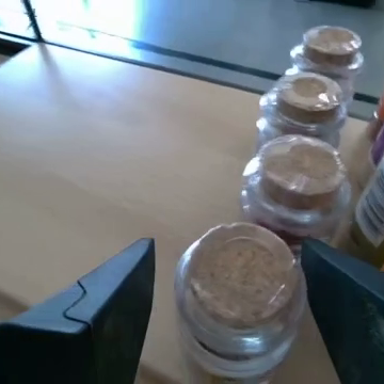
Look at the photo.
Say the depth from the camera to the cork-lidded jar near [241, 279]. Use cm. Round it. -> 9
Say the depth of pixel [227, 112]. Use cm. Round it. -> 24
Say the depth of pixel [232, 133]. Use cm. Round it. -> 22
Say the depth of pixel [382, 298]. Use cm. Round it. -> 7
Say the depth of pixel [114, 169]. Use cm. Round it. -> 20
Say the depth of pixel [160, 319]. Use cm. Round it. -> 14
